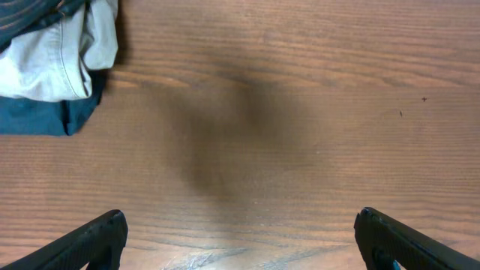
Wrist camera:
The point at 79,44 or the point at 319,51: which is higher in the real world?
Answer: the point at 79,44
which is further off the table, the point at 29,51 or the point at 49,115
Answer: the point at 29,51
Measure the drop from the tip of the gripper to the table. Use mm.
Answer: roughly 165mm
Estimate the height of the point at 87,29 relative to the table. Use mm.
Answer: roughly 47mm
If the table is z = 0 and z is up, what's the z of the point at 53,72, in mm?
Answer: roughly 61mm
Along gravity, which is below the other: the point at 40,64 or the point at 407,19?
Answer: the point at 407,19
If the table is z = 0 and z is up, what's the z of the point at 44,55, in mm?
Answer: roughly 65mm
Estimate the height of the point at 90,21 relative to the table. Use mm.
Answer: roughly 45mm
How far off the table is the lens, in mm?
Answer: roughly 266mm
